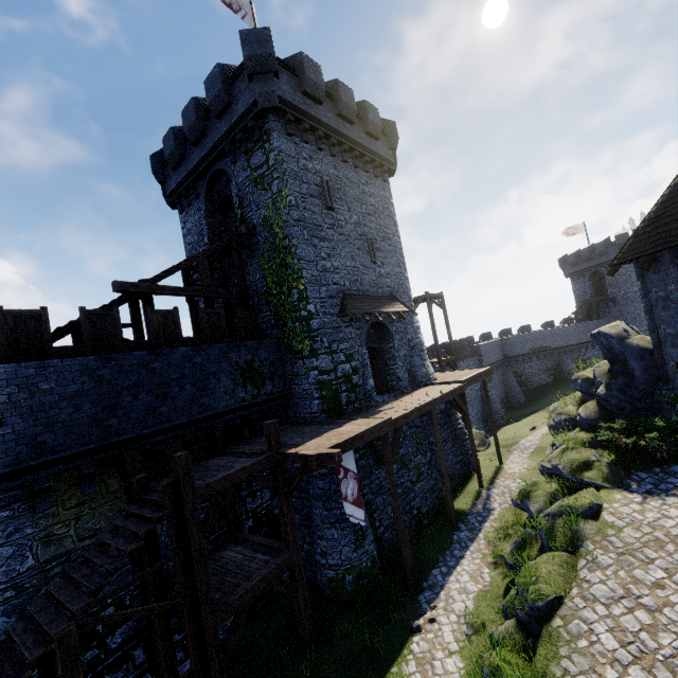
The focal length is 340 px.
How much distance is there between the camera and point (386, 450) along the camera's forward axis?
1244cm

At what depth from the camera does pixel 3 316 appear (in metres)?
9.21

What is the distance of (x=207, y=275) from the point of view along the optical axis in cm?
1520

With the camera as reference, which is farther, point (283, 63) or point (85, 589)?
point (283, 63)

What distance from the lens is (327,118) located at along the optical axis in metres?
17.4

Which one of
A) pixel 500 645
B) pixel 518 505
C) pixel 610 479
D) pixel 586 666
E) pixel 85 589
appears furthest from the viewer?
pixel 518 505

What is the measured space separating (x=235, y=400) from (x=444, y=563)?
33.7ft

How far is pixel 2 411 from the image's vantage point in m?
8.22

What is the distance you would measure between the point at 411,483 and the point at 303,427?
6.52 meters

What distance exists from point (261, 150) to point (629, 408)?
781 inches

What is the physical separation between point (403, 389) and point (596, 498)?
9.70m

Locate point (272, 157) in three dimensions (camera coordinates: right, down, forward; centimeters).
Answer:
(-297, -814, 1519)

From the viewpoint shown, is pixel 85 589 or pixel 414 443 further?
pixel 414 443

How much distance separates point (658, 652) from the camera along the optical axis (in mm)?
6820

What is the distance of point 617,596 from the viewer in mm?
8039

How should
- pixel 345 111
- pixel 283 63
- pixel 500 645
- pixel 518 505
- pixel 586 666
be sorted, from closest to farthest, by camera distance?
1. pixel 586 666
2. pixel 500 645
3. pixel 518 505
4. pixel 283 63
5. pixel 345 111

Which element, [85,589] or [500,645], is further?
[85,589]

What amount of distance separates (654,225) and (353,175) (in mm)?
13877

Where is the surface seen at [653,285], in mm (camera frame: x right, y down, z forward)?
(12574, -2142, 13570)

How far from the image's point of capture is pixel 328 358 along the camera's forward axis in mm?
15141

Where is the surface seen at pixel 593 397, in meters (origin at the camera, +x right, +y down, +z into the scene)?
(12.86, 2.97, 17.11)

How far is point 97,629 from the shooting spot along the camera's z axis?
9289 mm

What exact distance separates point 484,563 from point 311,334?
36.2ft
